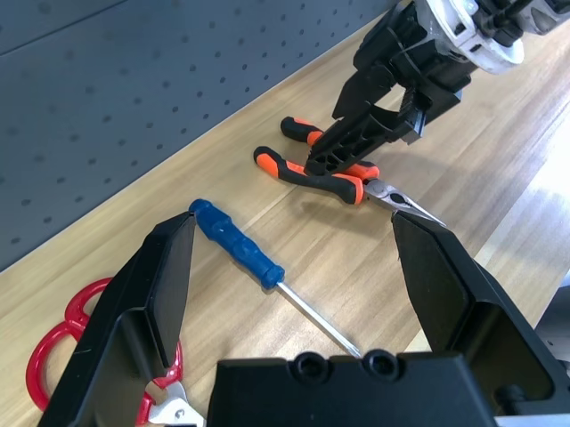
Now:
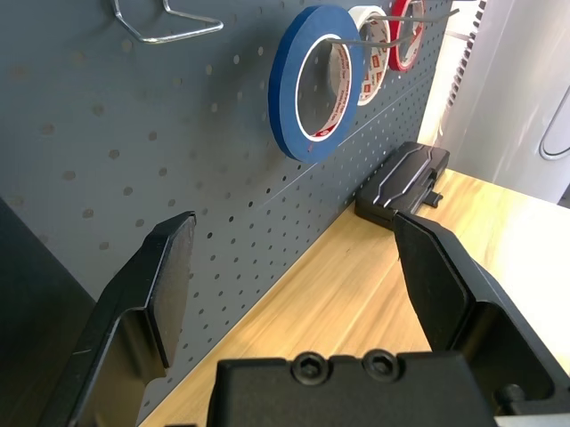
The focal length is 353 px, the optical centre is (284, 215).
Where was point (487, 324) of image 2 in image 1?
on the gripper
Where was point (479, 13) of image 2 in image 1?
out of view
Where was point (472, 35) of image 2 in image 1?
out of view
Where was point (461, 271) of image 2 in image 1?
on the gripper
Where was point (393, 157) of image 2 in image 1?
out of view
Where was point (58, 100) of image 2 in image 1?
out of view
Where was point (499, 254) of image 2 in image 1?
out of view
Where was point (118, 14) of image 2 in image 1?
out of view
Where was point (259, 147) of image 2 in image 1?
out of view
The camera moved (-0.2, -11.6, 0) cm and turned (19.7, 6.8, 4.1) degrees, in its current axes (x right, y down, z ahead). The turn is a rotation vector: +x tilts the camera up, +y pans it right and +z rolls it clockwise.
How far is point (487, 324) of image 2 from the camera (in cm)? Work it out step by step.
In image 1: it moves with the camera, so can't triangulate
Depth by eye ≈ 8.3 cm
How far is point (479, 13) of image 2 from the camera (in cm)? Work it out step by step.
In image 1: out of view, so can't triangulate
Depth by eye ≈ 73.5 cm
